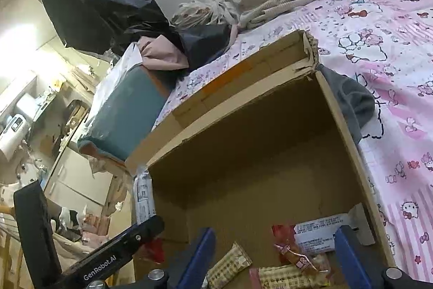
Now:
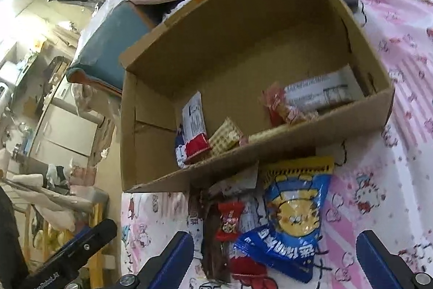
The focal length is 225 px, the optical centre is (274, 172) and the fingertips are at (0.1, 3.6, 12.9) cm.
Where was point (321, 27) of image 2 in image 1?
[336, 148]
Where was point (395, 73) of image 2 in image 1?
[409, 206]
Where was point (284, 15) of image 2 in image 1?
[295, 135]
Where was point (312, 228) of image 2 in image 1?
out of view
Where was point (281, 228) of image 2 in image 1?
out of view
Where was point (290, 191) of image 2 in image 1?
out of view
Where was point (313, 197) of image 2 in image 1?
out of view
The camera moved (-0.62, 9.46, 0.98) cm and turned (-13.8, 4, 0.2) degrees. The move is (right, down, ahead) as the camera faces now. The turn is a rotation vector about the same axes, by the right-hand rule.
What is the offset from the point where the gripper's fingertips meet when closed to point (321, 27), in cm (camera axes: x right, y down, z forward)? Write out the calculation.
Same point in image 1: (336, 148)
Lens distortion: too large to triangulate
Depth ~ 23.7 cm
Right of the camera ~ 6.0 cm
Down from the camera ~ -18.5 cm
Offset = (right, down, depth) - fingertips = (6.0, -18.5, 23.7) - (0.1, 3.6, 12.9) = (5.9, -22.1, 10.8) cm
Between the fingers? no
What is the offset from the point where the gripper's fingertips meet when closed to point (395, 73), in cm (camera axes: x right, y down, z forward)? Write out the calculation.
Same point in image 1: (409, 206)
Lens distortion: too large to triangulate
Depth ~ 20.3 cm
Right of the camera ~ 13.2 cm
Down from the camera ~ -10.8 cm
Offset = (right, down, depth) - fingertips = (13.2, -10.8, 20.3) - (0.1, 3.6, 12.9) = (13.1, -14.4, 7.4) cm
Between the fingers? no
